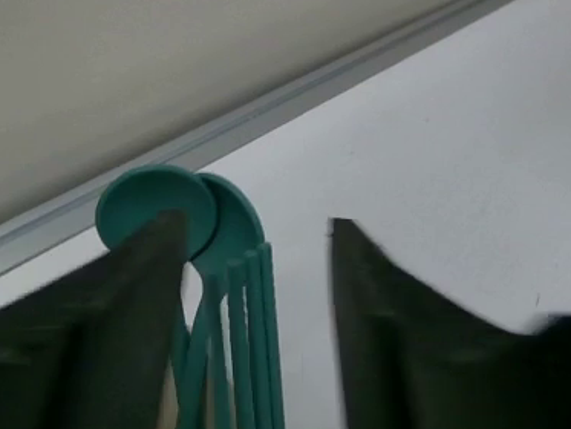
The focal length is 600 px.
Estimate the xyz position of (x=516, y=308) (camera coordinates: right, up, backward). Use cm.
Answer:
(17.4, -7.0, -46.1)

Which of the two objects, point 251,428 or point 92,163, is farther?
point 92,163

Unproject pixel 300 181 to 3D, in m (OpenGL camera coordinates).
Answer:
(0.013, 0.028, -0.507)

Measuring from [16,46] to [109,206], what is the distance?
0.23 m

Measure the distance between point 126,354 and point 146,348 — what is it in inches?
0.55

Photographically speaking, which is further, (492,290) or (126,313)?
(492,290)

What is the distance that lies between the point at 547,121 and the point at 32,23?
473 mm

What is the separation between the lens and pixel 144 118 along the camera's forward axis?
0.50 m

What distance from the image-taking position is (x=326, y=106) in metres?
0.56

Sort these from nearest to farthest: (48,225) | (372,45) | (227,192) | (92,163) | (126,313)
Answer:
(126,313) → (227,192) → (48,225) → (92,163) → (372,45)

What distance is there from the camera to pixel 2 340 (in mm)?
72

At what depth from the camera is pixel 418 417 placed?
61mm

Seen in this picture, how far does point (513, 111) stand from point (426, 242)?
0.20m

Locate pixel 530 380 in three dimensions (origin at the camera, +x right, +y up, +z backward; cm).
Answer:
(1.7, -1.1, -4.2)

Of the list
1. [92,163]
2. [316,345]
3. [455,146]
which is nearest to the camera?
[316,345]

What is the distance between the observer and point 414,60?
620 millimetres

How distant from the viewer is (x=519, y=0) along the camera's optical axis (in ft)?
2.33

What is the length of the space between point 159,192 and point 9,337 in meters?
0.13

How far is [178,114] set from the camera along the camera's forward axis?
20.55 inches

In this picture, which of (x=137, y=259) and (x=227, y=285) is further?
(x=227, y=285)

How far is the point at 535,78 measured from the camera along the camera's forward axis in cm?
62.4

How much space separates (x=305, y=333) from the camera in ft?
1.41

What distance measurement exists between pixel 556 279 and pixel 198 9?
34.9cm
